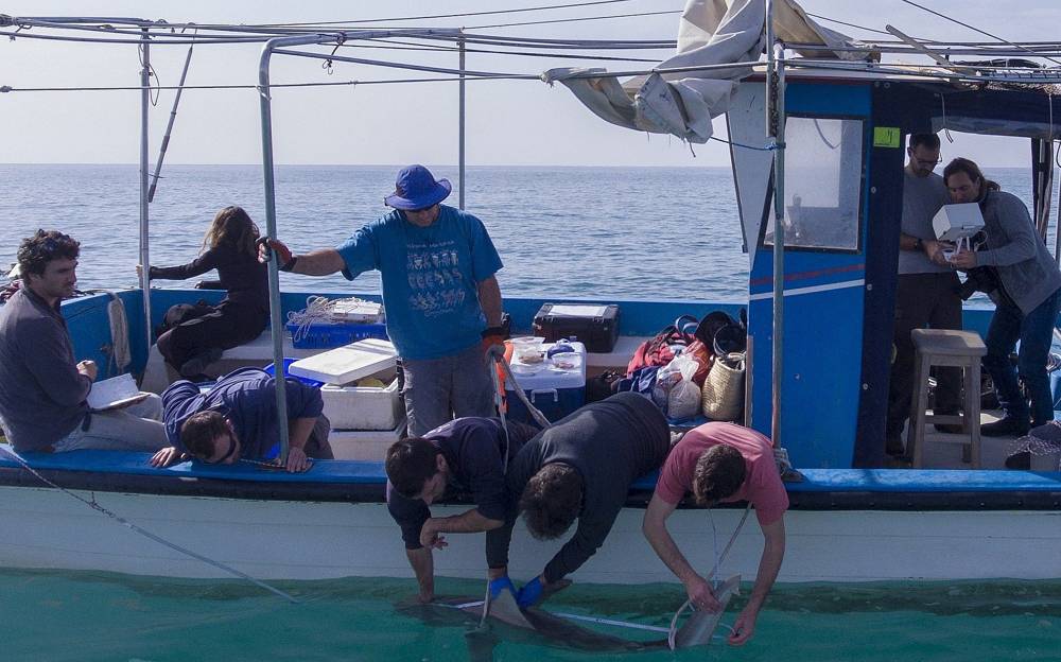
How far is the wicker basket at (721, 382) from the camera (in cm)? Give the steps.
Endpoints: (730, 352), (726, 421)
Actual size ≈ 36.1 cm
Size in pixels = √((730 - 726)² + (421 - 352)²) = 69 px
Focal length ≈ 1020 px
Distance = focal length × actual size / size in pixels = 1020 × 36.1 / 69 = 533.7 cm
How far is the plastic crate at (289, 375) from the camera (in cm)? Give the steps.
Endpoints: (263, 369), (324, 383)
Actual size ≈ 35.2 cm
Size in pixels = √((324 - 263)² + (383 - 369)²) = 63 px
Distance = focal length × actual size / size in pixels = 1020 × 35.2 / 63 = 569.9 cm
